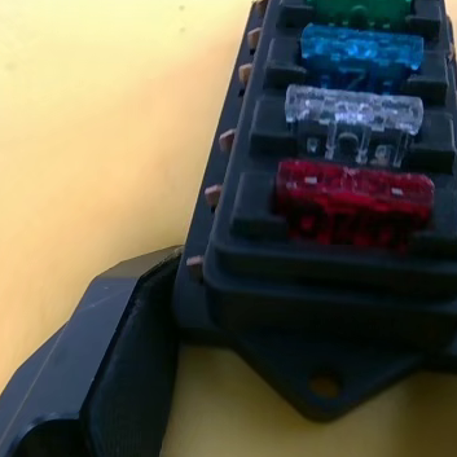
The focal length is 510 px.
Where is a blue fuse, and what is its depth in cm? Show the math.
Pixel: (345, 58)
Edge pixels: (302, 54), (420, 67)
Apparent size = √((420 - 302)² + (67 - 54)²) = 119 px
Physical size ≈ 2.2 cm
Depth = focal length × physical size / apparent size = 510 × 2.2 / 119 = 9.4 cm
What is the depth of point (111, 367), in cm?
6.2
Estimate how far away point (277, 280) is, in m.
0.08
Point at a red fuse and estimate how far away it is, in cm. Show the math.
Pixel: (330, 203)
Edge pixels: (276, 196), (429, 216)
Apparent size = √((429 - 276)² + (216 - 196)²) = 154 px
Physical size ≈ 2.2 cm
Depth = focal length × physical size / apparent size = 510 × 2.2 / 154 = 7.3 cm
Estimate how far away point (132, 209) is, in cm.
10.8
